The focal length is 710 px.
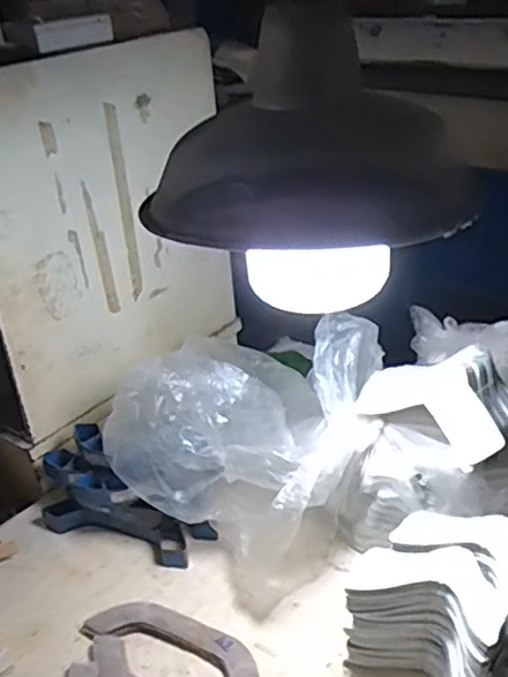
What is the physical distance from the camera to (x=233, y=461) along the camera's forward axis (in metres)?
0.878

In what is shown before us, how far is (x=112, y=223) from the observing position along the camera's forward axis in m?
1.032

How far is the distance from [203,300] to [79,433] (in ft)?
1.109

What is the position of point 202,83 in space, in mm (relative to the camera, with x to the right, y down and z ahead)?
(-79, -388, 1109)

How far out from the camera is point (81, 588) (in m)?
0.899

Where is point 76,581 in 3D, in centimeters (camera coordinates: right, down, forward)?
(-23.2, 31.9, 91.1)

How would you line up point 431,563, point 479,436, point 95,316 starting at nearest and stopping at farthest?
point 431,563 → point 479,436 → point 95,316

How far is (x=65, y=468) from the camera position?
1.000 meters

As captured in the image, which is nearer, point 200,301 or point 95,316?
point 95,316

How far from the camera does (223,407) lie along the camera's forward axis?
0.961m

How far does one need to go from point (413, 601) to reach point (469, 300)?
115.5 centimetres

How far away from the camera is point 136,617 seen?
837mm

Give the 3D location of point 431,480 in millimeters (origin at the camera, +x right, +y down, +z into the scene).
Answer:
(207, 167, 833)

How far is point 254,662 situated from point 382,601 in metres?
0.169

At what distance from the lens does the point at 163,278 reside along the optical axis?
114.0cm

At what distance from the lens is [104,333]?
107.2 centimetres

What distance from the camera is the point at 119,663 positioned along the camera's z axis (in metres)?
0.790

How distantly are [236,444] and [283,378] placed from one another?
144 mm

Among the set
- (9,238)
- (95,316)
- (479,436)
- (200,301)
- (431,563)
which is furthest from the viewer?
(200,301)

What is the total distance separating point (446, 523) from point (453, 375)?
17.1 cm

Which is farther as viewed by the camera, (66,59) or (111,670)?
(66,59)

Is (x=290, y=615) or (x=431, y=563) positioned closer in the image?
(x=431, y=563)

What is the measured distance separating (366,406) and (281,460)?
0.126 m
